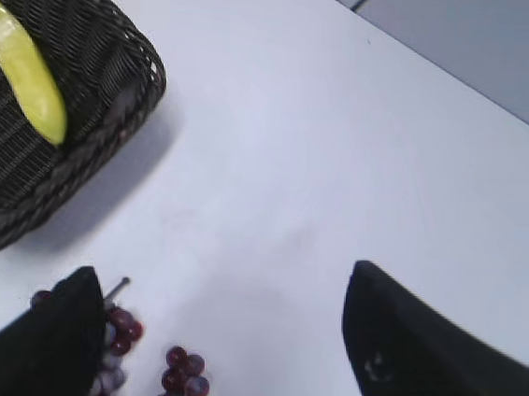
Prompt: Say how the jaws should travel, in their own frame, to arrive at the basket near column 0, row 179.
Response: It's 0.181m left, 0.063m down and 0.259m forward in the gripper's frame.

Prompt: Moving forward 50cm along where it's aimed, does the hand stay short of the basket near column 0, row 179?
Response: Nope.

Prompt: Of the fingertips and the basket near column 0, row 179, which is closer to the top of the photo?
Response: The basket near column 0, row 179 is nearer the top of the photo than the fingertips.

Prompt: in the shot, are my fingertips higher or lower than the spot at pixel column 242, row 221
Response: The fingertips are lower in the shot.

